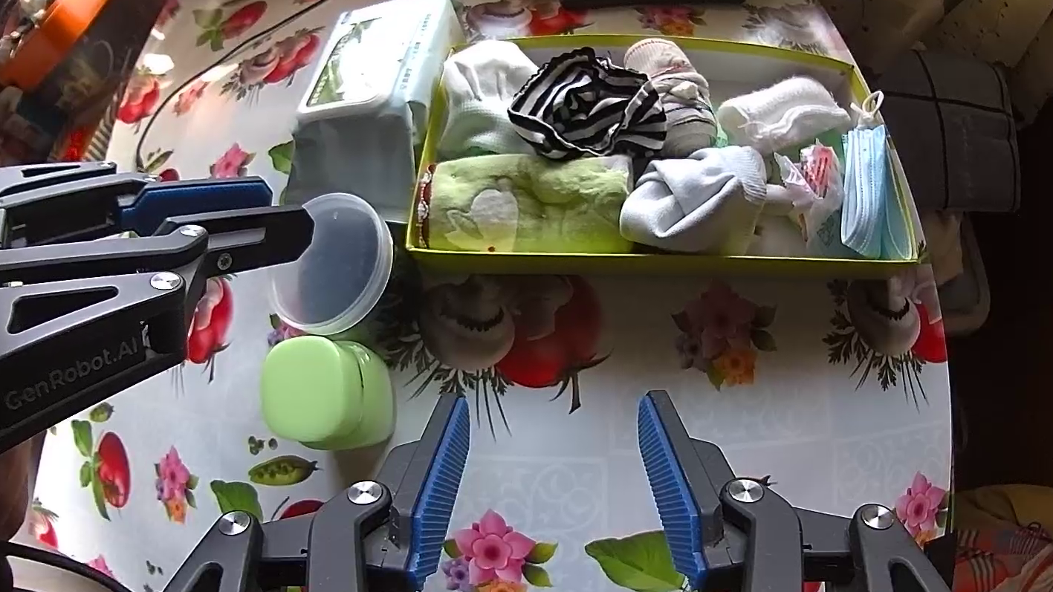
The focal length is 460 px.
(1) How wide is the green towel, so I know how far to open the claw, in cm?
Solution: approximately 4.9 cm
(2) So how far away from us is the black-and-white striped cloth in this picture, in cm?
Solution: approximately 22.9 cm
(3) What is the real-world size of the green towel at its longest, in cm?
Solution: approximately 10.2 cm
